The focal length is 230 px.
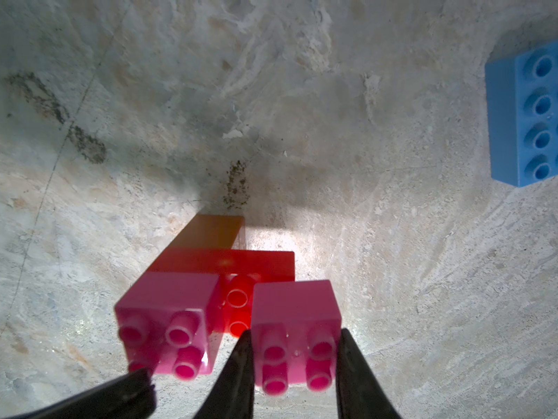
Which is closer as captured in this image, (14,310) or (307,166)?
(307,166)

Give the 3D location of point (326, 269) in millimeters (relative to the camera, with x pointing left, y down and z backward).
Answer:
(-34, 39, -165)

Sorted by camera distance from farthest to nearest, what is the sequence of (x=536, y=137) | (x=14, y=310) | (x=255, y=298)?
1. (x=14, y=310)
2. (x=536, y=137)
3. (x=255, y=298)

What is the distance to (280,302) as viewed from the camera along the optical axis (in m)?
0.09

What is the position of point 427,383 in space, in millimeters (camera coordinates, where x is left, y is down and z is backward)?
(-133, 145, -203)

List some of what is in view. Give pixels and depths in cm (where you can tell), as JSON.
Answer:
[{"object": "red brick", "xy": [238, 264], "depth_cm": 10.8}, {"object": "loose blue oblong brick", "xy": [537, 108], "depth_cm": 10.7}, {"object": "orange brick", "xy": [215, 232]}]

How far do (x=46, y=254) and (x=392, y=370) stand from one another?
0.28m

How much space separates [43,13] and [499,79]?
226 millimetres

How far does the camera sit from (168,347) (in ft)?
0.29

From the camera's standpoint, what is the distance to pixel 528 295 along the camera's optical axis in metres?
0.17

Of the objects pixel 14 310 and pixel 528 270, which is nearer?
pixel 528 270

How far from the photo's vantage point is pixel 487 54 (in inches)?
4.58

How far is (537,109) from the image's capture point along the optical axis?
0.11 metres

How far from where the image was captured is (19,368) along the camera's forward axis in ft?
0.67

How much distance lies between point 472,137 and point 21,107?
9.88 inches

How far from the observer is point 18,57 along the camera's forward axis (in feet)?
0.41

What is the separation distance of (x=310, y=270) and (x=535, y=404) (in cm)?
26.1

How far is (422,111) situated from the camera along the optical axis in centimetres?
12.7
